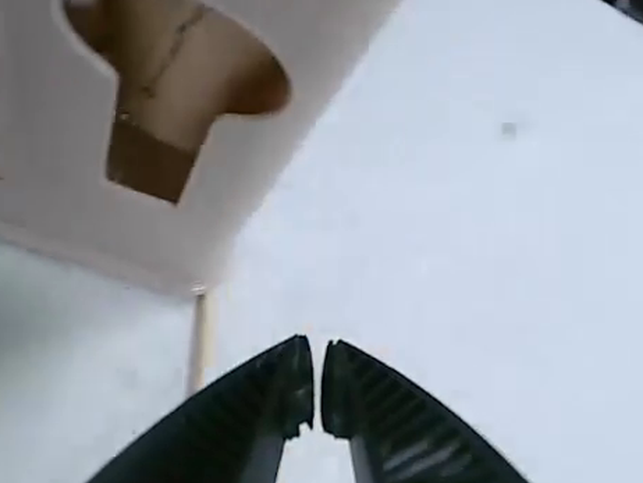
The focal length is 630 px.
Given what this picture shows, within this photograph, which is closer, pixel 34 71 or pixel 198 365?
pixel 34 71

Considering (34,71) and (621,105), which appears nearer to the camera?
(34,71)

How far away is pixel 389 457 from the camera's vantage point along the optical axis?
0.096 metres

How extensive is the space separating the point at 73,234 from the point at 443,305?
161mm

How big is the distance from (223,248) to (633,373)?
0.750ft

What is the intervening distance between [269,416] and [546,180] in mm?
291

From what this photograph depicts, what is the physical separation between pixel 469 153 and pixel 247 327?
0.165 meters

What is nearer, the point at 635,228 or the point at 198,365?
the point at 198,365

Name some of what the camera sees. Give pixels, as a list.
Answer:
- cup [178,77]

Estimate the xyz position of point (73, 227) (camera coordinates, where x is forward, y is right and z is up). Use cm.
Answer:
(22.8, -8.8, 0.5)

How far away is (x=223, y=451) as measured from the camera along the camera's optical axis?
0.098 m

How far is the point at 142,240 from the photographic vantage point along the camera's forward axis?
9.01 inches

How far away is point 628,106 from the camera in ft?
1.382

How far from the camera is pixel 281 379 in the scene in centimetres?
12.1

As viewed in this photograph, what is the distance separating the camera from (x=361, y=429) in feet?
0.350

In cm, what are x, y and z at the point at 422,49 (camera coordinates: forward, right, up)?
(35.8, 5.8, 10.9)

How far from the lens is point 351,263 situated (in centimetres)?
28.0

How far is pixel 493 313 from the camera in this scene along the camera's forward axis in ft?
0.987
